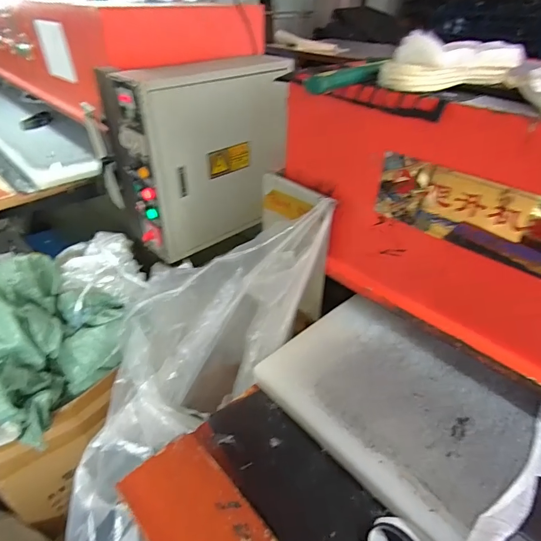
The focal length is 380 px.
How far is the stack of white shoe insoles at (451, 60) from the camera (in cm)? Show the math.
Opposite edges: (394, 49), (519, 66)
True size ≈ 18.9 cm
Size in pixels = sqrt((519 - 394)^2 + (66 - 49)^2) = 126 px
Depth = focal length * true size / size in pixels = 380 * 18.9 / 126 = 57.0 cm
